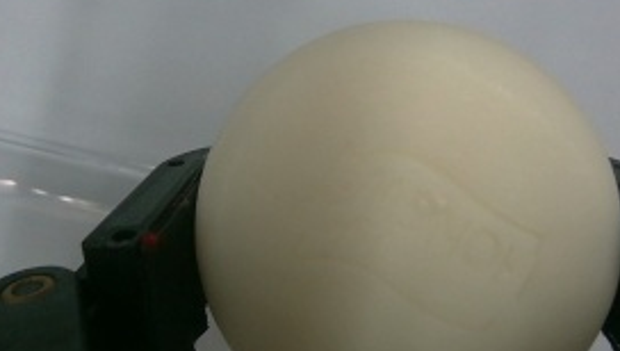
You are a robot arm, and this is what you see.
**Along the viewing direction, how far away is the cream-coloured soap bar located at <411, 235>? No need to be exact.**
7 cm

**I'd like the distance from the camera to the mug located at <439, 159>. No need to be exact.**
No mug in view, so I can't say.

